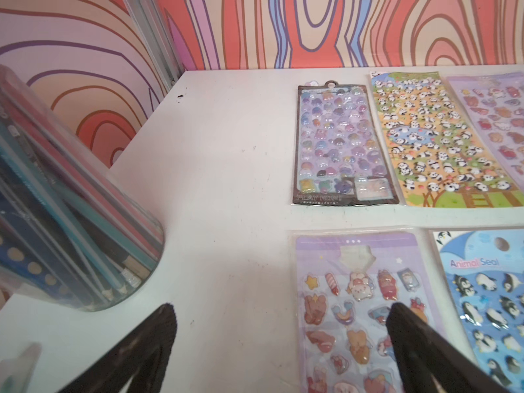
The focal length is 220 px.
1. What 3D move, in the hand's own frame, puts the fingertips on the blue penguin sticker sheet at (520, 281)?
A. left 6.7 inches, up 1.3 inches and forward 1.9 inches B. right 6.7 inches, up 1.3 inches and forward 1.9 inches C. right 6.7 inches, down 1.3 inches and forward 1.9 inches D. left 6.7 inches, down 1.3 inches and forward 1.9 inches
C
